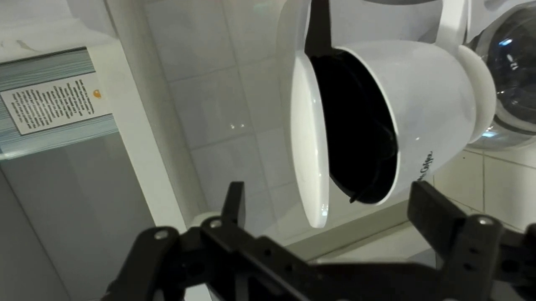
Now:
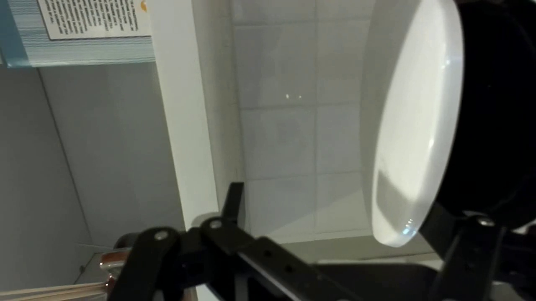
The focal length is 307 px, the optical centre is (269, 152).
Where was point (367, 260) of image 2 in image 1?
[332, 252]
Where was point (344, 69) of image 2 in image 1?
[269, 98]
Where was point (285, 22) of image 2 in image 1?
[212, 71]
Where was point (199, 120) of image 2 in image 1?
[163, 172]
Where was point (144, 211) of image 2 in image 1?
[121, 263]
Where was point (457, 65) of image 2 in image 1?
[318, 103]
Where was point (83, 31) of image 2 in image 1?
[49, 123]
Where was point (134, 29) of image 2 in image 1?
[91, 112]
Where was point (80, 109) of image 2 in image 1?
[41, 184]
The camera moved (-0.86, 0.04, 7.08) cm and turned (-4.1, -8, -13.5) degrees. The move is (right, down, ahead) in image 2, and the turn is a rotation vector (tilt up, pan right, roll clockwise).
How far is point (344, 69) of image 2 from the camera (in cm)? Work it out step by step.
Match in image 1: (269, 98)
Lens distortion: small
With the camera's turn undone = (269, 98) rotated by (4.1, 8, 13.5) degrees = (328, 81)
Shift in x = 328 - 344 = -16 px
Pixels from centre = 328 - 269 = 59 px
Depth = (focal length * move right - pixels from centre * move ahead) / shift = (307 * (-0.86) - 59 * 7.08) / (-16) = (-264.02 - 417.72) / (-16) = -681.74 / (-16) = 42.6 cm
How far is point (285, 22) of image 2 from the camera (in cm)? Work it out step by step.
Match in image 1: (212, 71)
Lens distortion: small
With the camera's turn undone = (212, 71) rotated by (4.1, 8, 13.5) degrees = (278, 42)
Shift in y = 42 - 22 = 20 px
Pixels from centre = 42 - 152 = -110 px
Depth = (focal length * move down - pixels from centre * move ahead) / shift = (307 * 0.04 - (-110) * 7.08) / 20 = (12.28 - (-778.8)) / 20 = 791.08 / 20 = 39.6 cm
